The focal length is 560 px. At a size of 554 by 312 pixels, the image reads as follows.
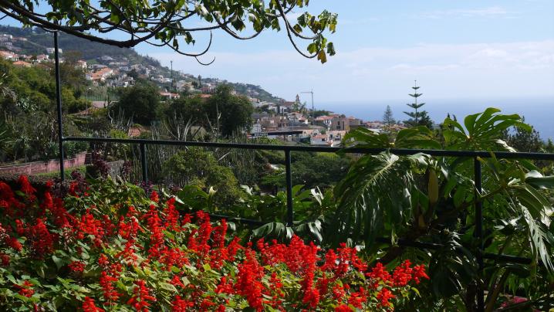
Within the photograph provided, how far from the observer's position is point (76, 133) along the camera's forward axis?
2375 cm

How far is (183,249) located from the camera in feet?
7.53

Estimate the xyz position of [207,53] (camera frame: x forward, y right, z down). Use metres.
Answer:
(4.31, -0.54, -0.79)

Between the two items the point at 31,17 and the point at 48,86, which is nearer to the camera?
the point at 31,17

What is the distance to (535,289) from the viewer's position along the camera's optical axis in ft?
7.69

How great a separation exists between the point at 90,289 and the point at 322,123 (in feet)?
247

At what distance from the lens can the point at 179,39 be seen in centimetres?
456

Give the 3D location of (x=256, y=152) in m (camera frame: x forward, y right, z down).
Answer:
(24.39, -0.89, -0.15)

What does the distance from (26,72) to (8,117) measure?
23.4 metres

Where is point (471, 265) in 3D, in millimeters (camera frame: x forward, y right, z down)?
(2344, 813, 458)

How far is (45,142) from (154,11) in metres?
16.4

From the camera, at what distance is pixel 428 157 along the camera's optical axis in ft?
7.86

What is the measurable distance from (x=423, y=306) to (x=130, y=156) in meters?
19.0

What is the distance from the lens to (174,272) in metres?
2.01

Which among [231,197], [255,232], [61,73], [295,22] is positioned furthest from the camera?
[61,73]

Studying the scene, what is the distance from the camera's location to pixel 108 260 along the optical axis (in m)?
2.01

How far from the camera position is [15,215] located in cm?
256

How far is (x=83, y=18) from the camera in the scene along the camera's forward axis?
3258mm

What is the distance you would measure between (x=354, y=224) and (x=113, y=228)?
3.26ft

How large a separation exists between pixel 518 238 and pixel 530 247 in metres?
0.25

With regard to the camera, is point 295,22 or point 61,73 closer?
point 295,22

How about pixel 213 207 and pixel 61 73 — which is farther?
pixel 61 73

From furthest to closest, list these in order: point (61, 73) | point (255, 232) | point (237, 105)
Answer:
point (61, 73) → point (237, 105) → point (255, 232)
